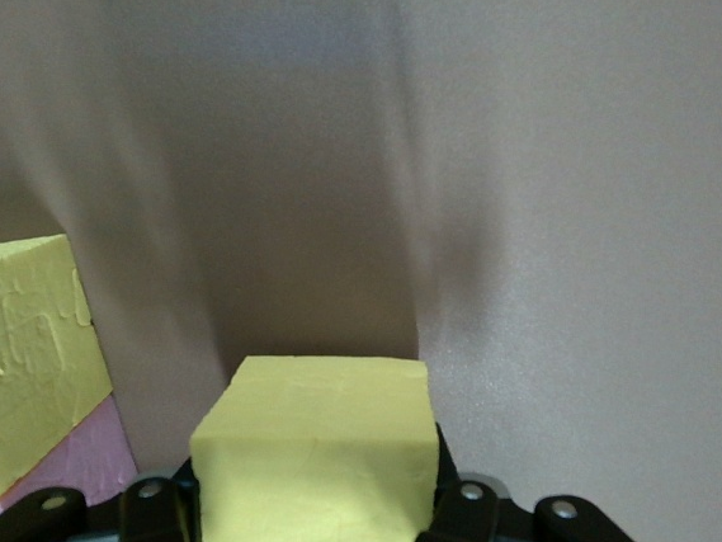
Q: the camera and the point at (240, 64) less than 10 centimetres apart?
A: No.
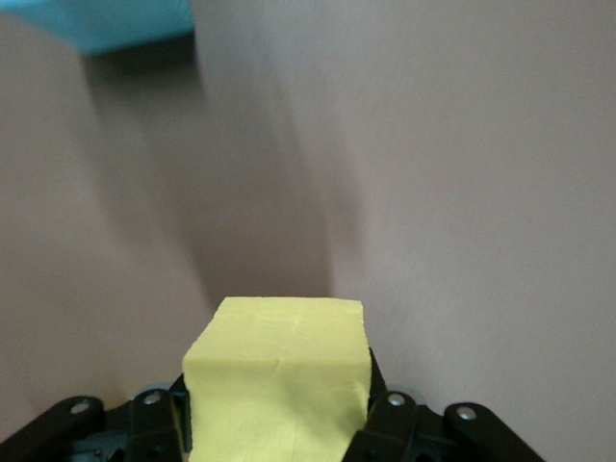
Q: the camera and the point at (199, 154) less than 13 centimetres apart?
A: No.
